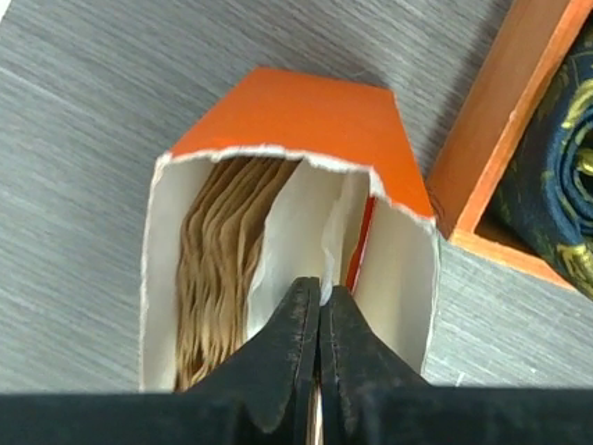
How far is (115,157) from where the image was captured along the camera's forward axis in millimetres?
243

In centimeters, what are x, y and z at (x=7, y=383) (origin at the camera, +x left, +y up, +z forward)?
(13.4, -7.4, 28.4)

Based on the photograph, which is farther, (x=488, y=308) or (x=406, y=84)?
(x=488, y=308)

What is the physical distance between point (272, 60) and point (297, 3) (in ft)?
0.074

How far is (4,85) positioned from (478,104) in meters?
0.178

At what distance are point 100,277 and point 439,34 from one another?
0.172 metres

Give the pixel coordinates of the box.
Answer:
(292, 134)

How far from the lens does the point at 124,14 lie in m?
0.222

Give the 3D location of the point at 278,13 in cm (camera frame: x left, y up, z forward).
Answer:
(0.6, 7.7, 22.1)

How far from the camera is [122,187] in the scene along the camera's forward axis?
247 millimetres

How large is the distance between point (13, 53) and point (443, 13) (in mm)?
161

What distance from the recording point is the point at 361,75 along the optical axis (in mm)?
229

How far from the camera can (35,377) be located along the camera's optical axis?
28.2 centimetres

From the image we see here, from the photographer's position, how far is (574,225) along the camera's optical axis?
179 mm

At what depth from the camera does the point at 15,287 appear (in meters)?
0.265

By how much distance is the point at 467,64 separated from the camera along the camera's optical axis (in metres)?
0.228

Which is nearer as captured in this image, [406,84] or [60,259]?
[406,84]

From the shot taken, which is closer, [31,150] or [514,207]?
[514,207]
